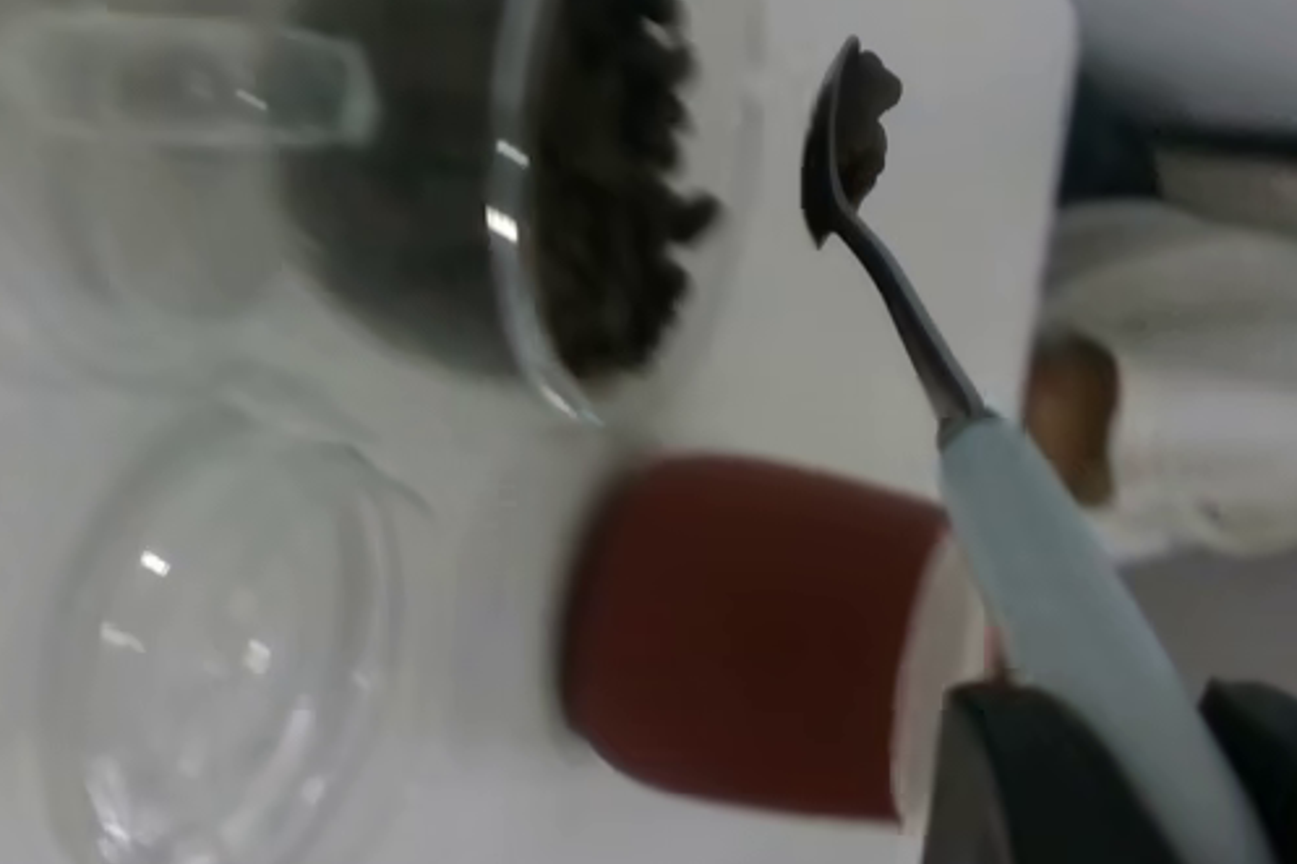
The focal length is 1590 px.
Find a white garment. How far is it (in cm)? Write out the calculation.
Location: (1204, 306)
Edges: (1180, 212), (1180, 546)
Apparent span = 546 - 212 = 334 px
Real span ≈ 20.7 cm
Depth = focal length · real span / apparent span = 1590 · 20.7 / 334 = 98.5 cm
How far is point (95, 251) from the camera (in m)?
0.242
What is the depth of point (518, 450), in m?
0.372
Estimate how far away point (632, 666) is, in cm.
38.8
